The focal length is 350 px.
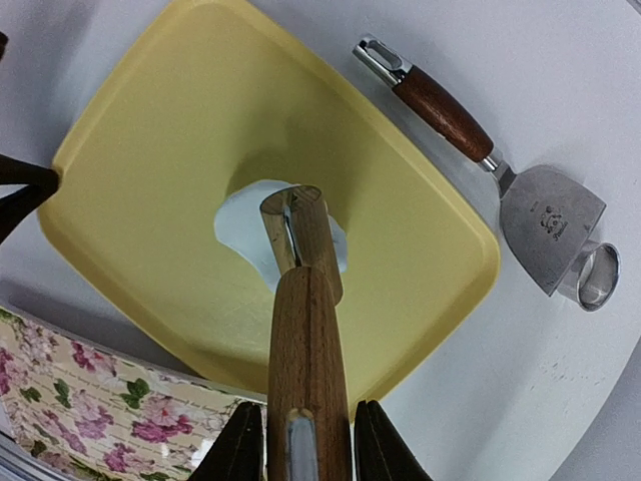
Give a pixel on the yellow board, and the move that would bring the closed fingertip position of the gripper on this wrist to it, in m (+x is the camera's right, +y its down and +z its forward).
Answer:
[150, 130], offset (-0.114, -0.127, 0.118)

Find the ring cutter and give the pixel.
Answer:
(599, 276)

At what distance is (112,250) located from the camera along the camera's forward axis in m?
0.227

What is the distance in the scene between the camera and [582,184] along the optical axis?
0.783ft

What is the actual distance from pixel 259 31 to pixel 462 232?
20.4 centimetres

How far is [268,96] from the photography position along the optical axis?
213mm

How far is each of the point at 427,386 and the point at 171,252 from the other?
0.232 meters

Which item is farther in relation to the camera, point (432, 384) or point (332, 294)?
point (432, 384)

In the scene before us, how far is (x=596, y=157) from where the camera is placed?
234 millimetres

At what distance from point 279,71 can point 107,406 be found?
11.95 inches

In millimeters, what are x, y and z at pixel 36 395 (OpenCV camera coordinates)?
(-274, 152, 241)

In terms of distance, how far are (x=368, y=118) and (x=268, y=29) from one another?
3.63 inches

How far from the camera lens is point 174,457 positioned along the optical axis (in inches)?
10.06

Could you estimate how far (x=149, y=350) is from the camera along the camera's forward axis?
0.245 metres

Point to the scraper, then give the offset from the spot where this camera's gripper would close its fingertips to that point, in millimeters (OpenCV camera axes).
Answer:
(549,215), offset (181, -71, 131)

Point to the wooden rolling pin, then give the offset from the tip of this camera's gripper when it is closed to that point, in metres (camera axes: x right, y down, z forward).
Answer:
(305, 331), offset (-0.005, -0.024, 0.009)

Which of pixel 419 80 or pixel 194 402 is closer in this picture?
pixel 419 80

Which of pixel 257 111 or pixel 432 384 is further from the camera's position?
pixel 432 384

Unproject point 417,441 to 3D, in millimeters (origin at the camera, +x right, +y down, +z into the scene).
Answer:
(99, 190, 281)

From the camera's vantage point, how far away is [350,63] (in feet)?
0.696

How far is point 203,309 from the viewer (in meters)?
0.240

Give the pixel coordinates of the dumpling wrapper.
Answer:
(240,222)
